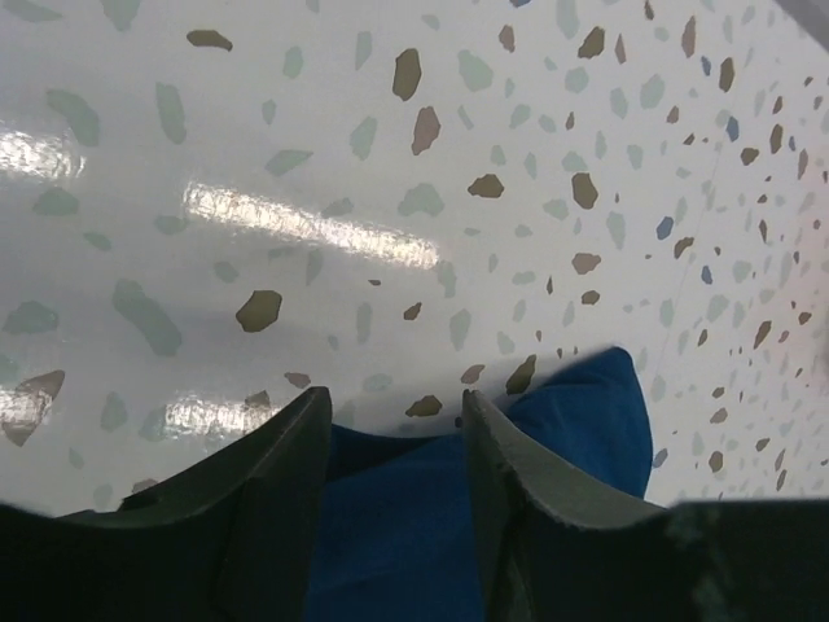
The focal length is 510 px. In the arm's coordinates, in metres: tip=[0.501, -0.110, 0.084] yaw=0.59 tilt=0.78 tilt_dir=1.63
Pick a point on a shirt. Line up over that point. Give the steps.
Shirt: pixel (570, 414)
Spot straight below the gripper: (322, 344)
Gap right in the image ≈ 0.124 m
Gap up in the image ≈ -0.045 m
Image right, in the arm's axes = (cos(yaw), sin(yaw)) = (cos(0.59), sin(0.59)) = (0.831, 0.556)
Image up, in the arm's axes = (-sin(yaw), cos(yaw)) = (-0.556, 0.831)
Move = gap right × image right + gap up × image up = 0.124 × (0.831, 0.556) + (-0.045) × (-0.556, 0.831) = (0.128, 0.032) m
Target = tip + move = (0.501, -0.110) + (0.128, 0.032) = (0.629, -0.078) m
Length of the move = √(0.128² + 0.032²) = 0.132 m
Lined up before the move (within 0.02 m)? 0.132 ≥ 0.02, so no
